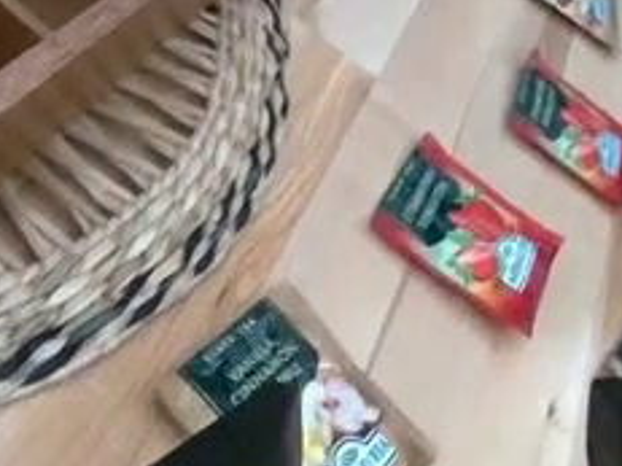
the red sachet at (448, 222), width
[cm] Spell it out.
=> Seven centimetres
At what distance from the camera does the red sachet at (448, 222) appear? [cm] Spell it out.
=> Thirty-five centimetres
